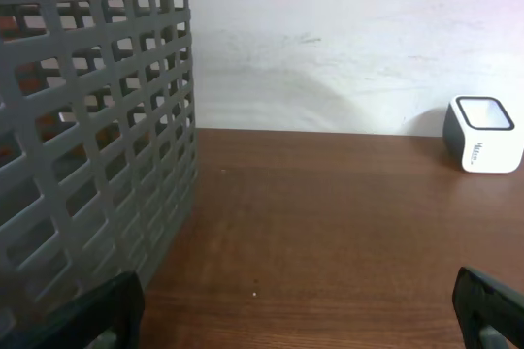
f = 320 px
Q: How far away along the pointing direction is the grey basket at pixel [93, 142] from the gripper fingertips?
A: 102 mm.
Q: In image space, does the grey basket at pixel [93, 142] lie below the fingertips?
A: No.
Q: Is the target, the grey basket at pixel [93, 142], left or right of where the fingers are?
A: Left.
